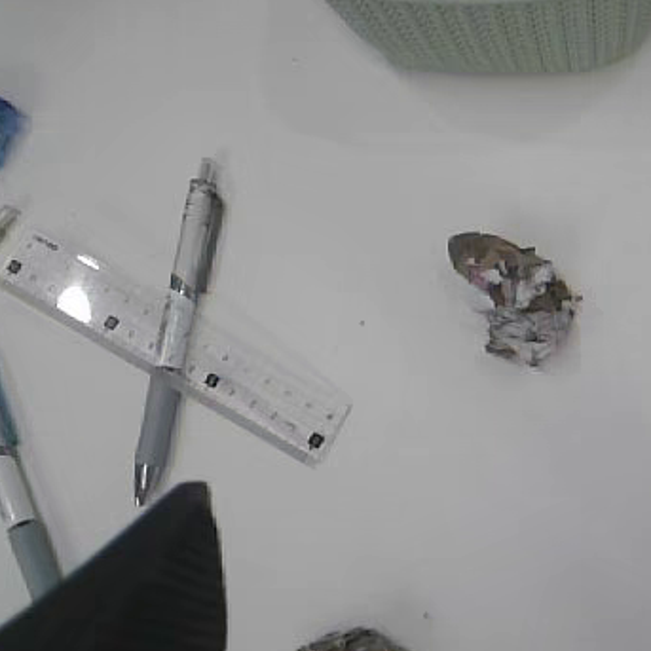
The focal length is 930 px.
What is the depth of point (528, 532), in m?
0.348
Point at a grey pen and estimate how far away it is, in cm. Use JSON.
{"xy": [204, 207], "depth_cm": 40.3}
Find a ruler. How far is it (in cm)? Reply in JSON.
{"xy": [255, 388], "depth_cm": 38.0}
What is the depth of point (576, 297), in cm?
36.8
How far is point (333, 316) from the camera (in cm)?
38.7
